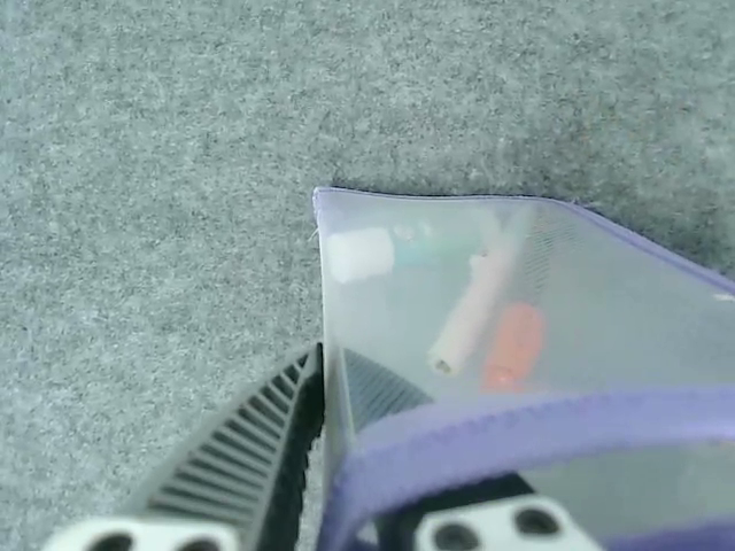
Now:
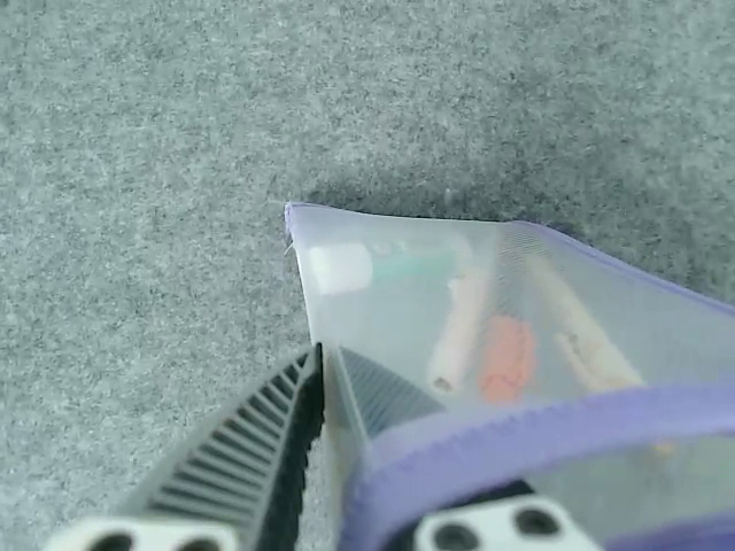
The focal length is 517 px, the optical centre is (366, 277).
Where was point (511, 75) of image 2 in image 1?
[575, 35]
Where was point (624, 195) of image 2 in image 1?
[681, 162]
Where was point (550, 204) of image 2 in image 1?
[604, 165]
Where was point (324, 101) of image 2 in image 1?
[385, 46]
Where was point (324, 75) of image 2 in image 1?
[387, 21]
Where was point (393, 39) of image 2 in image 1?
out of view
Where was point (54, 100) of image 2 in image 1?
[126, 26]
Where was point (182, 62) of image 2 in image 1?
[251, 0]
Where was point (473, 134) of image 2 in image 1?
[531, 90]
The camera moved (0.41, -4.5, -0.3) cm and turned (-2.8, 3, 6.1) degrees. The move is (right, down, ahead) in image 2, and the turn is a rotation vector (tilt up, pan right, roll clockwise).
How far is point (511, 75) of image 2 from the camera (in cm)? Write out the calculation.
Match in image 1: (575, 35)
Lens distortion: small
Without the rotation = (575, 35) rotated by (2.8, -3, -6.1) degrees = (521, -11)
Disparity in y = -11 - 75 = -86 px
Pixels from centre = -11 - 277 = -288 px
Depth = (focal length × move down - pixels from centre × move ahead) / disparity = (517 × (-4.5) - (-288) × (-0.3)) / (-86) = (-2326.5 - 86.4) / (-86) = -2412.9 / (-86) = 28.1 cm
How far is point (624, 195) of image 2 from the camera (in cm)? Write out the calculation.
Match in image 1: (681, 162)
Lens distortion: small
Without the rotation = (681, 162) rotated by (2.8, -3, -6.1) degrees = (634, 108)
Disparity in y = 108 - 195 = -87 px
Pixels from centre = 108 - 277 = -169 px
Depth = (focal length × move down - pixels from centre × move ahead) / disparity = (517 × (-4.5) - (-169) × (-0.3)) / (-87) = (-2326.5 - 50.7) / (-87) = -2377.2 / (-87) = 27.3 cm
